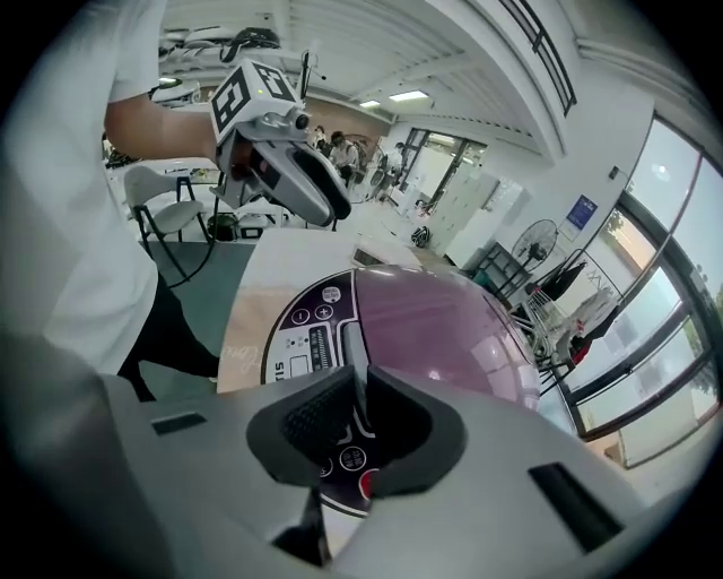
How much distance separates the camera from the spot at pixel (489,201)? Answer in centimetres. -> 227.9 centimetres or so.
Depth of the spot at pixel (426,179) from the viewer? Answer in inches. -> 164.9 inches from the camera.
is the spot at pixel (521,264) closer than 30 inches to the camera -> No.
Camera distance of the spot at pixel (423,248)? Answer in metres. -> Close to 3.340 metres.
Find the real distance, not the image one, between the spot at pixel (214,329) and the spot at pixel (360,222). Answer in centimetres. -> That's roughly 305.9 centimetres.
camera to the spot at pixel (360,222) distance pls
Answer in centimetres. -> 336.2 centimetres.
